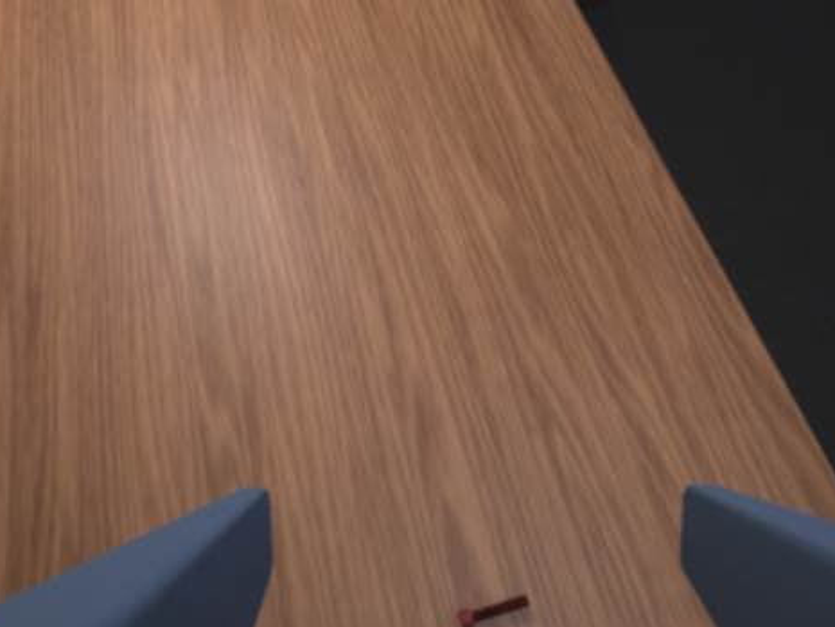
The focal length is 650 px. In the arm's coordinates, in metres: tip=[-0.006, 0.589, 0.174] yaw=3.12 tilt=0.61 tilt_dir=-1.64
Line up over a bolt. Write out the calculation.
Bolt: at (491, 611)
Going straight down, the gripper lands at: (423, 606)
Offset right in the picture: about 0.032 m
Offset up in the picture: about -0.002 m
Picture right, in the arm's axes = (cos(yaw), sin(yaw)) = (cos(3.12), sin(3.12)) = (-1.000, 0.022)
Picture up, in the arm's axes = (-sin(yaw), cos(yaw)) = (-0.022, -1.000)
Move = offset right * picture right + offset up * picture up = 0.032 * (-1.000, 0.022) + (-0.002) * (-0.022, -1.000) = (-0.032, 0.003) m
New position = tip + move = (-0.006, 0.589) + (-0.032, 0.003) = (-0.038, 0.592) m
Length of the move = sqrt((-0.032)^2 + 0.003^2) = 0.032 m
Already lined up (within 0.02 m)? 0.032 >= 0.02, so no
